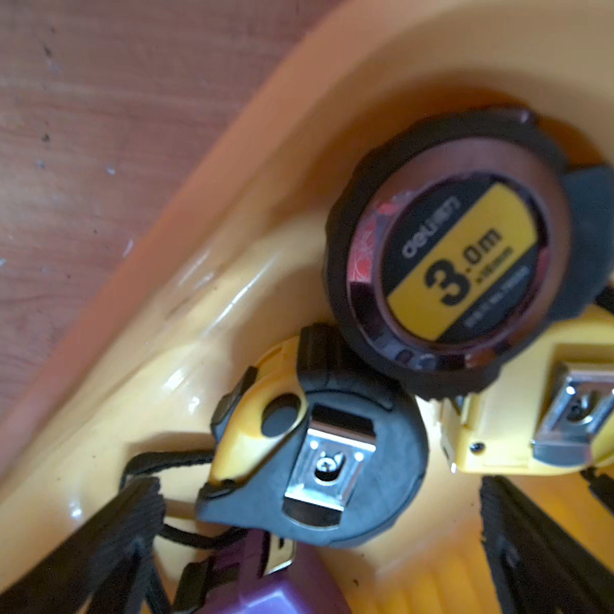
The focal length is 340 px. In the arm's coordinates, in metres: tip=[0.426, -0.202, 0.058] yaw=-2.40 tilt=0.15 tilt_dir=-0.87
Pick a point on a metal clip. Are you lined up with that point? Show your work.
Metal clip: pixel (312, 452)
Where the gripper would land: (312, 490)
Offset right in the image ≈ 0.000 m
Offset up in the image ≈ 0.013 m
Image right, in the arm's axes = (cos(yaw), sin(yaw)) = (cos(-2.40), sin(-2.40)) = (-0.737, -0.675)
Image up, in the arm's axes = (-sin(yaw), cos(yaw)) = (0.675, -0.737)
Move = offset right * image right + offset up * image up = 0.000 * (-0.737, -0.675) + 0.013 * (0.675, -0.737) = (0.009, -0.010) m
New position = tip + move = (0.426, -0.202) + (0.009, -0.010) = (0.435, -0.212) m
Distance to move = sqrt(0.009^2 + (-0.010)^2) = 0.013 m
Lined up (within 0.02 m)? 0.013 < 0.02, so yes
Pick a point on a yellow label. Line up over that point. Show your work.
Yellow label: pixel (456, 255)
Where the gripper would land: (312, 490)
Offset right in the image ≈ 0.031 m
Offset up in the image ≈ 0.064 m
Image right, in the arm's axes = (cos(yaw), sin(yaw)) = (cos(-2.40), sin(-2.40)) = (-0.737, -0.675)
Image up, in the arm's axes = (-sin(yaw), cos(yaw)) = (0.675, -0.737)
Move = offset right * image right + offset up * image up = 0.031 * (-0.737, -0.675) + 0.064 * (0.675, -0.737) = (0.020, -0.068) m
New position = tip + move = (0.426, -0.202) + (0.020, -0.068) = (0.446, -0.270) m
Distance to move = sqrt(0.020^2 + (-0.068)^2) = 0.071 m
Already lined up (within 0.02 m)? 0.071 >= 0.02, so no
